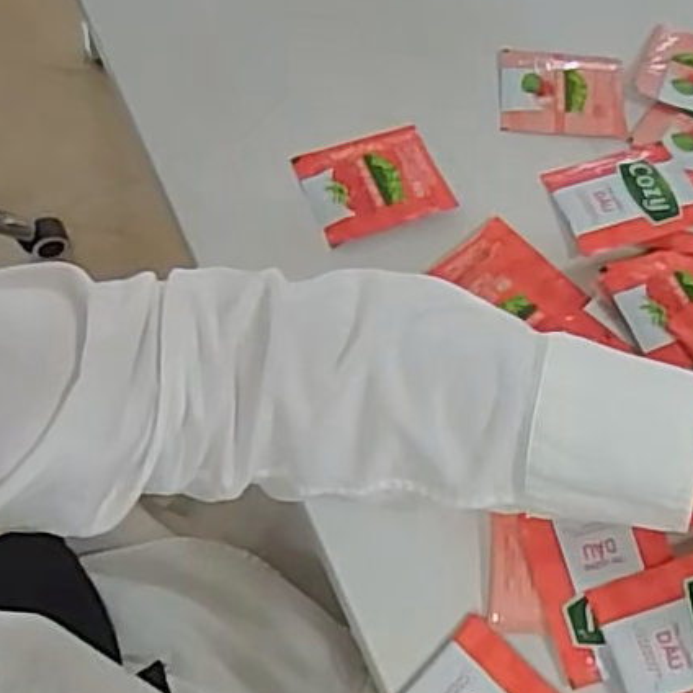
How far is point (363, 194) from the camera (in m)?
0.514
